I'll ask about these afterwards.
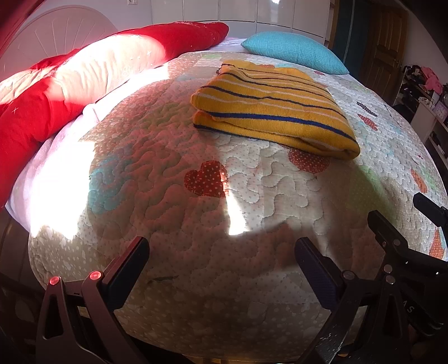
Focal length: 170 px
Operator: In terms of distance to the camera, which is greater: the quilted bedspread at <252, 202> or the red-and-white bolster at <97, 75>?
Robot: red-and-white bolster
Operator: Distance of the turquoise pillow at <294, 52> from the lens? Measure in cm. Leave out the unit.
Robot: 44.8
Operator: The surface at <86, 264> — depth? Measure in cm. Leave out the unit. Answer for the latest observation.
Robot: 10.2
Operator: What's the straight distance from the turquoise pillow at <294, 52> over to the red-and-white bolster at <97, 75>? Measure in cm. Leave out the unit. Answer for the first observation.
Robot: 63.6
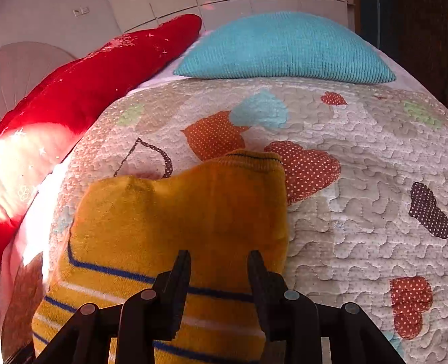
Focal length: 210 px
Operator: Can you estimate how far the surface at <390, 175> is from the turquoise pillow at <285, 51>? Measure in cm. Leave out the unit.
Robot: 27.1
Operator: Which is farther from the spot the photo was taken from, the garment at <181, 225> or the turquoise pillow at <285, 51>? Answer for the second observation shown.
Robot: turquoise pillow
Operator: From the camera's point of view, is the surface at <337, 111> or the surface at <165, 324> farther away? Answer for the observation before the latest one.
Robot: surface at <337, 111>
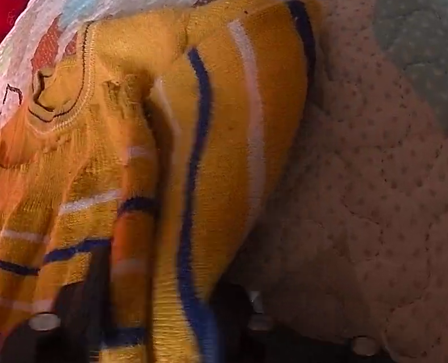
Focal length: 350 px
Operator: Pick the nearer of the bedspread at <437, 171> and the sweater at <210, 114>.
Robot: bedspread
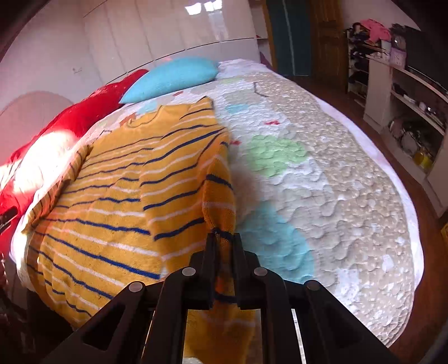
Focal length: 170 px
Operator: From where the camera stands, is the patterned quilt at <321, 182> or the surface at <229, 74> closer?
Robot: patterned quilt at <321, 182>
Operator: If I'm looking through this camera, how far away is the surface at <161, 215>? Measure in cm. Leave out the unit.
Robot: 17.0
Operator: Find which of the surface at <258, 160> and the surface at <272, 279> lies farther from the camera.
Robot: surface at <258, 160>
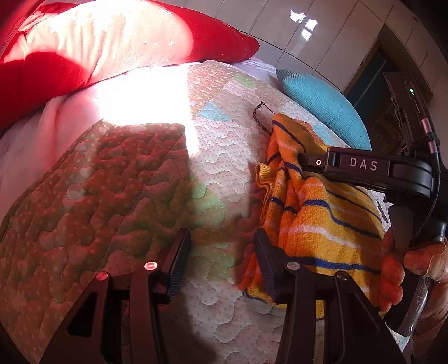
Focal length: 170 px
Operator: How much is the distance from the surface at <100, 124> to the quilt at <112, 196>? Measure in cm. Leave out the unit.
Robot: 9.3
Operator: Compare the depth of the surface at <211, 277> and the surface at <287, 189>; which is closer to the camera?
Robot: surface at <211, 277>
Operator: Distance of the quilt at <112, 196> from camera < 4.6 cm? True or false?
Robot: false
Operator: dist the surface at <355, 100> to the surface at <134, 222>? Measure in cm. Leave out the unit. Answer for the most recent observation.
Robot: 352.2
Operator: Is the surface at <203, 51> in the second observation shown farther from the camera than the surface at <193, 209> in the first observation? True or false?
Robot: true
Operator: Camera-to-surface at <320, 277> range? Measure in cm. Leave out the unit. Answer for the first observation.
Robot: 7.1
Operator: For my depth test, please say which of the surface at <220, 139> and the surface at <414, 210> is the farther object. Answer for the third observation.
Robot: surface at <220, 139>
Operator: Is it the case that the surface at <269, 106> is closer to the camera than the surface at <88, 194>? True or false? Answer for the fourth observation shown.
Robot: false
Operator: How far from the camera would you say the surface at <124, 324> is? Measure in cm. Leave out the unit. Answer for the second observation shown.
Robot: 5.5
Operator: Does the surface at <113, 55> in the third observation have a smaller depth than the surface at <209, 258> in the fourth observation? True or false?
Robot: false
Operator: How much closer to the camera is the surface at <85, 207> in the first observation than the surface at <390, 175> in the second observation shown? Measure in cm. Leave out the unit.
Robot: 5.3
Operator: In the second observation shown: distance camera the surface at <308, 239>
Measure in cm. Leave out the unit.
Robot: 16.2
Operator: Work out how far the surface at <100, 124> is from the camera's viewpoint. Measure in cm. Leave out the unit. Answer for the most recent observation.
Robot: 14.1
